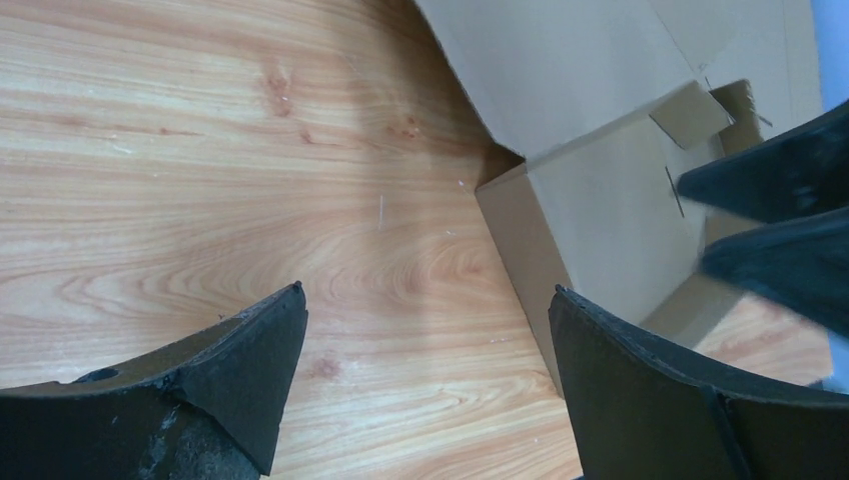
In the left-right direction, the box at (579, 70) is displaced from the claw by 4.5 in right.
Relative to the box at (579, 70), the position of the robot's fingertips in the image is lower.
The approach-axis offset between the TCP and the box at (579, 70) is 9.1 in.
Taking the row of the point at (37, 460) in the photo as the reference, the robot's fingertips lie above it.
